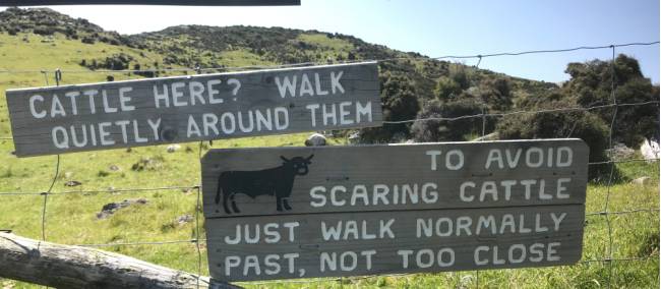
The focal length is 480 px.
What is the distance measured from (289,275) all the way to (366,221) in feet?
1.88

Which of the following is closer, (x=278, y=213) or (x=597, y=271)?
(x=278, y=213)

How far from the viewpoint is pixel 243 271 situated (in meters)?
2.90

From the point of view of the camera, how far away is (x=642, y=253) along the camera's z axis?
4398mm

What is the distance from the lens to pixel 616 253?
4.37m

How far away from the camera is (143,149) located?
20969 mm

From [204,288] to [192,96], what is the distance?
1.15 metres

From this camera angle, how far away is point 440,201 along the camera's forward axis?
2.96 metres

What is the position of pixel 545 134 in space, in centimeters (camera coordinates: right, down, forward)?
(556, -25, 1251)

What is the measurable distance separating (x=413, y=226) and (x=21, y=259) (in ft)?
7.94

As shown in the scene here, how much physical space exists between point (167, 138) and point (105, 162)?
1750 centimetres

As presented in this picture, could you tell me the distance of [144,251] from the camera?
8039 millimetres

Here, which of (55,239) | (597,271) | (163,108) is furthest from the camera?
(55,239)

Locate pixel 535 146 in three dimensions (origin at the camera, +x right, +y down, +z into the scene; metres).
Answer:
(1.28, 0.01, 3.01)

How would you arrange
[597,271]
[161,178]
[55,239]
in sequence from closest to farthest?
[597,271], [55,239], [161,178]

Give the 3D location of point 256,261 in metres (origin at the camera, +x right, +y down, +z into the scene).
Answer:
(-0.44, 0.70, 2.90)

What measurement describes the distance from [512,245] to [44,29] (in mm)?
83046

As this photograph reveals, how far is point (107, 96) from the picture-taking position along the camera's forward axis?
9.05 feet

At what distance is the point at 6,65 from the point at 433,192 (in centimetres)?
5159

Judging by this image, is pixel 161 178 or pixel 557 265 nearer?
pixel 557 265

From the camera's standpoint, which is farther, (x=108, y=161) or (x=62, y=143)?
(x=108, y=161)

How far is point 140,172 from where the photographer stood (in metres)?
16.8

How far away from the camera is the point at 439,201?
2963 mm
